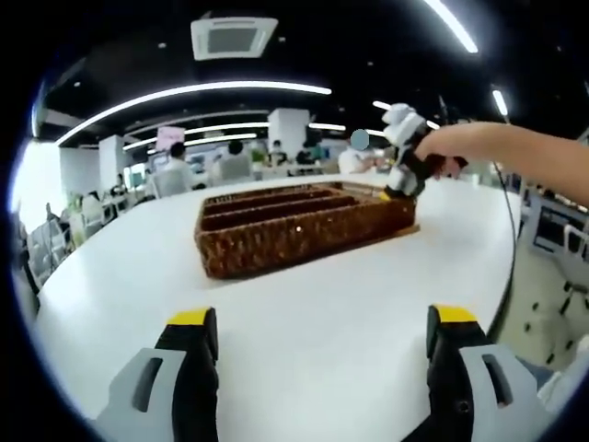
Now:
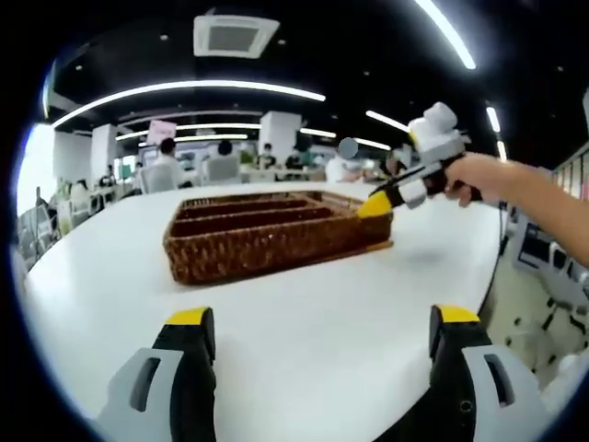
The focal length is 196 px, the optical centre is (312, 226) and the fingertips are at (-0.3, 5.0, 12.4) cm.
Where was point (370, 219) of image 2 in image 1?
[396, 204]
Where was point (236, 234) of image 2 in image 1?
[271, 224]
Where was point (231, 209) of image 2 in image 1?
[258, 202]
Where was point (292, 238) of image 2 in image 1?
[325, 225]
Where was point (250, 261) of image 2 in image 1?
[286, 251]
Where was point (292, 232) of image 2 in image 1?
[325, 220]
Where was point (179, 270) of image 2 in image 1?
[212, 264]
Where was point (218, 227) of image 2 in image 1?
[248, 221]
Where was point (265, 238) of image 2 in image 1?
[300, 227]
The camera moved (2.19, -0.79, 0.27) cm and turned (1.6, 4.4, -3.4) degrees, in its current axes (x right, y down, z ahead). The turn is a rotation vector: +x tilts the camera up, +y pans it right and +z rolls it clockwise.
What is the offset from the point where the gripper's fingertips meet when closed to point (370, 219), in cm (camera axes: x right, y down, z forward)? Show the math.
In image 1: (396, 204)
Lens distortion: too large to triangulate
Estimated depth ~ 28.5 cm
Right of the camera ~ 8.6 cm
Down from the camera ~ -1.1 cm
Offset = (right, down, depth) - fingertips = (8.6, -1.1, 28.5) - (-0.3, 5.0, 12.4) = (8.9, -6.1, 16.1) cm
Between the fingers? no
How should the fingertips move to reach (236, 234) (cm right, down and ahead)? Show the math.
In image 1: (271, 224)
Lens distortion: too large to triangulate
Estimated depth ~ 18.4 cm
Right of the camera ~ -7.7 cm
Down from the camera ~ 0.8 cm
Offset = (right, down, depth) - fingertips = (-7.7, 0.8, 18.4) - (-0.3, 5.0, 12.4) = (-7.4, -4.2, 6.0) cm
Between the fingers? no
